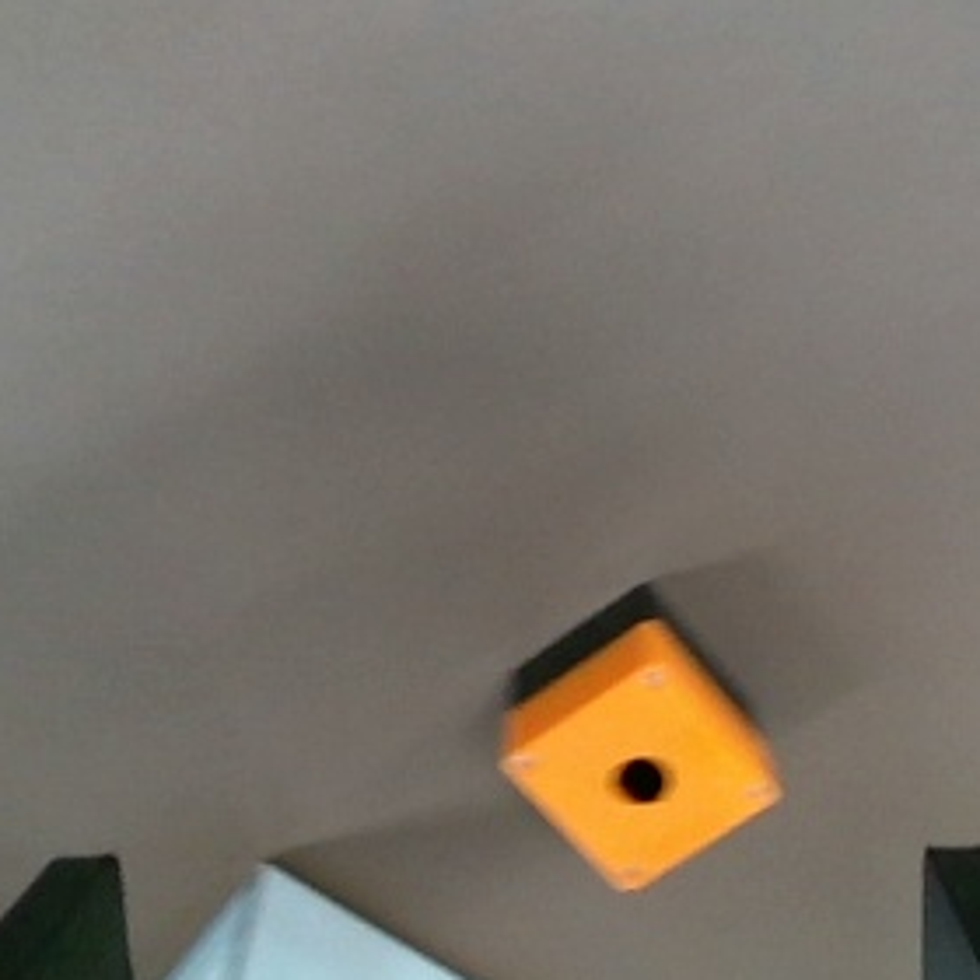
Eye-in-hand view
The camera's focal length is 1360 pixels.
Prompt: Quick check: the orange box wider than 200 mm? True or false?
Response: false

